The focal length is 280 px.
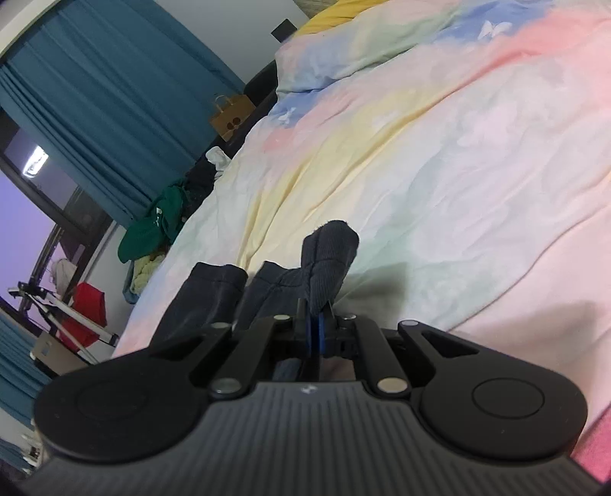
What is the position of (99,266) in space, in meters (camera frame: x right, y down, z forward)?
(-1.419, 0.168, 1.529)

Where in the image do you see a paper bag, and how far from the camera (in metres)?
[231, 116], 1.613 metres

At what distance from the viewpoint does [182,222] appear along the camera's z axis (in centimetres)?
142.6

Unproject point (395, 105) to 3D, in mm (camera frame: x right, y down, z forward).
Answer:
(124, -200, 373)

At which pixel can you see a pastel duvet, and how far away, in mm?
[458, 152], 245 mm

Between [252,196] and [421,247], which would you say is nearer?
[421,247]

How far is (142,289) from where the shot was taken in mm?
1460

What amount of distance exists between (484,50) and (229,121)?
163.0 cm

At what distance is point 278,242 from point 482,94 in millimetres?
317

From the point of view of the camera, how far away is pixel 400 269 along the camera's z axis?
0.231 metres

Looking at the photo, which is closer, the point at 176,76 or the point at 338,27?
the point at 338,27

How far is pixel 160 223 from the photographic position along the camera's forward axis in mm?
1421

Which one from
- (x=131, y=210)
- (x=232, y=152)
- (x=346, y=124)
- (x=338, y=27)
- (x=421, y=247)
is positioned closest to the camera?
(x=421, y=247)

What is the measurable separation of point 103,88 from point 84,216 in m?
0.900

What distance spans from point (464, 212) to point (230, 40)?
1.960 m

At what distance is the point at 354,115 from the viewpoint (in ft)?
1.480

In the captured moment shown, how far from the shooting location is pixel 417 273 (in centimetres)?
21.8

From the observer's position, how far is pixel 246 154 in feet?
2.432

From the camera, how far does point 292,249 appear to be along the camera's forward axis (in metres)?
0.352
